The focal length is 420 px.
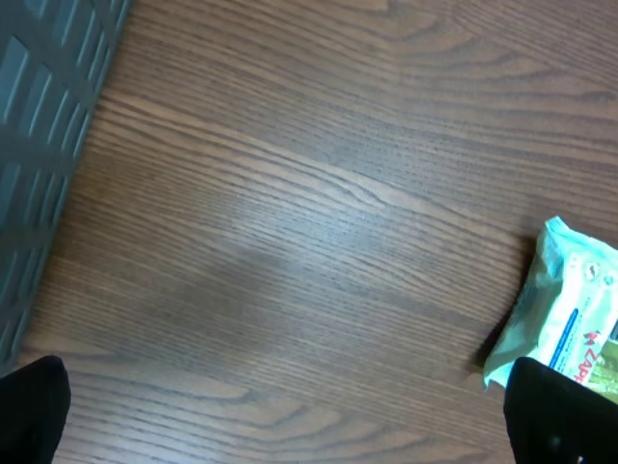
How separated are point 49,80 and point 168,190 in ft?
0.376

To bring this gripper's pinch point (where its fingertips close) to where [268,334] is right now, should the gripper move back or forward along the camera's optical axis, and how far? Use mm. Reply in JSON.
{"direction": "forward", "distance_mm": 189}

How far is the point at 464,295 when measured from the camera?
30.8 centimetres

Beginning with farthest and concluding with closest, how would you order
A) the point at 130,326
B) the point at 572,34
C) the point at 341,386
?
the point at 572,34 → the point at 341,386 → the point at 130,326

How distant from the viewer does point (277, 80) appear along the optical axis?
28.2cm

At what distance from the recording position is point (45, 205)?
212 millimetres

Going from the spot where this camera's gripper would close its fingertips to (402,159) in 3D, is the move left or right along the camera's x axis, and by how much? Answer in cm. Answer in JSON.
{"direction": "right", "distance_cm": 7.2}

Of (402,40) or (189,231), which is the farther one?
(402,40)

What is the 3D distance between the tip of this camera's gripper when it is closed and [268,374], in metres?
0.201

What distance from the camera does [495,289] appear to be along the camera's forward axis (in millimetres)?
312

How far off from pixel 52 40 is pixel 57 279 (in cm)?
16.2

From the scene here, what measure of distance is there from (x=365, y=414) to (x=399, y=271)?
0.104 metres

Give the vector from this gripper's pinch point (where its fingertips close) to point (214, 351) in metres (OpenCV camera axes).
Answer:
(-0.057, 0.046, 0.183)

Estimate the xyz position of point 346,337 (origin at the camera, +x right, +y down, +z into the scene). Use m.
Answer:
(0.026, 0.073, 0.294)

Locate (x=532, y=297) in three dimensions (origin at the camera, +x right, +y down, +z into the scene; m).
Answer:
(0.156, 0.046, 0.303)

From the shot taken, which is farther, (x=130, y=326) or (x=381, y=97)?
(x=381, y=97)

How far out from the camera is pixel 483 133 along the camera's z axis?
30.9 centimetres

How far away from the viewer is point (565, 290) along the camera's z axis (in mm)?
285

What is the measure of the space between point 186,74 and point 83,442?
254mm

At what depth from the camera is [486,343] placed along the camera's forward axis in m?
0.312

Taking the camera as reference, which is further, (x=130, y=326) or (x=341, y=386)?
(x=341, y=386)

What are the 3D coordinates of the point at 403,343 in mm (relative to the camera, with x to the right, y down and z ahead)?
(66, 79, 301)

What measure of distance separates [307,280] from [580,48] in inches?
10.46

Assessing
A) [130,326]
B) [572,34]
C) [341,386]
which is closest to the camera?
[130,326]

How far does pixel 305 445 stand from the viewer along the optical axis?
0.290m

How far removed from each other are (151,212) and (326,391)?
171mm

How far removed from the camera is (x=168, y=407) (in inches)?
10.77
